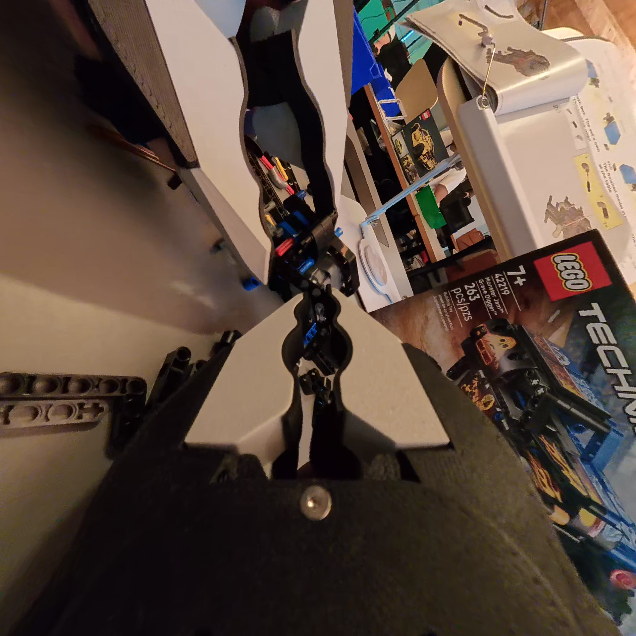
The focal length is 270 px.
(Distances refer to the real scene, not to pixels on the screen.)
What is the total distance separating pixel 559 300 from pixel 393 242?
43.1cm

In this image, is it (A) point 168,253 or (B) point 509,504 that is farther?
(A) point 168,253

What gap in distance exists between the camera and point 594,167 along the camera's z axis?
0.966ft

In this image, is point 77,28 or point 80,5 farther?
point 77,28

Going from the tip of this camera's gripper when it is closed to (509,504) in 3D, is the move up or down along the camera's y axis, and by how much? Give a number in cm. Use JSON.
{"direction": "down", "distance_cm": 5.2}

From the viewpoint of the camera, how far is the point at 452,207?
99.50 inches

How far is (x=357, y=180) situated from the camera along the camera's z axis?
20.03 inches

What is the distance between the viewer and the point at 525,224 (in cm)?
25.3

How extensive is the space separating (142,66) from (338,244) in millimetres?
110

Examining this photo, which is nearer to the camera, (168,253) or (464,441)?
(464,441)

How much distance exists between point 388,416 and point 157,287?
0.119 m

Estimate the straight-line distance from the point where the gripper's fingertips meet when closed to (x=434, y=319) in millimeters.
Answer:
114

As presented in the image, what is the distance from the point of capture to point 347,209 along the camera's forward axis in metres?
0.390

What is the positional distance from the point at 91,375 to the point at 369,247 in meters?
0.345

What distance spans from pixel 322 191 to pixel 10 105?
13.0 centimetres

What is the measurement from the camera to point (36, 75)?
115 millimetres

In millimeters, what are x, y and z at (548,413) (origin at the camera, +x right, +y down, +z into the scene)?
(152, 63, 176)

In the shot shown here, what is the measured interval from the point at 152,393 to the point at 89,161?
10.9 cm

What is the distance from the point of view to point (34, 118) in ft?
0.358

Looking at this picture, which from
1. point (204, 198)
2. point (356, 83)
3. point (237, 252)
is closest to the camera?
point (204, 198)

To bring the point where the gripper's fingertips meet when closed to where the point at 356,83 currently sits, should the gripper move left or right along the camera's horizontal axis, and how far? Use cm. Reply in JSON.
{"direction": "right", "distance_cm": 5.9}

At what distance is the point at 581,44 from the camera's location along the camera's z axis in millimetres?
312

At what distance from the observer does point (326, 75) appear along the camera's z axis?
0.378ft

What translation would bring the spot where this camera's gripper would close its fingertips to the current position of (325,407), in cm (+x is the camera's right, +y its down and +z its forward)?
(0.5, 7.9, 3.6)

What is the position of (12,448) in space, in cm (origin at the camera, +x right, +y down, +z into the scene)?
(-8.9, 3.8, 7.8)

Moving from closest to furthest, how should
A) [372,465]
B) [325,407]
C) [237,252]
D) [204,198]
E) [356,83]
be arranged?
[372,465] < [204,198] < [237,252] < [325,407] < [356,83]

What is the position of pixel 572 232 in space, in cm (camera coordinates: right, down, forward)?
(26.6, -8.9, 27.9)
